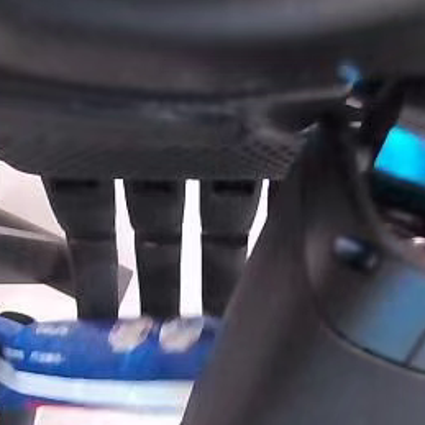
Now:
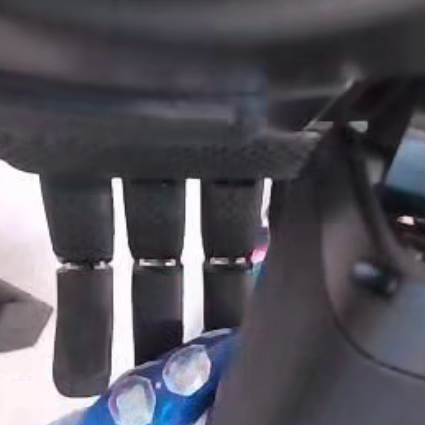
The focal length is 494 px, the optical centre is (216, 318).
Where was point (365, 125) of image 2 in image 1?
on the gripper
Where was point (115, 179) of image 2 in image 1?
on the gripper
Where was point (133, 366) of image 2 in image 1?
moved
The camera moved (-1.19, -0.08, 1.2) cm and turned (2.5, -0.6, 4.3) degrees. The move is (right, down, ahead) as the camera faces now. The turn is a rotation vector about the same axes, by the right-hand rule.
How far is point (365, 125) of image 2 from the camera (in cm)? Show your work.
Same point in image 1: it moves with the camera, so can't triangulate
Depth: about 5.5 cm
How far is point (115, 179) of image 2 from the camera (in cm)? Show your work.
Same point in image 1: it moves with the camera, so can't triangulate
Depth: about 5.5 cm
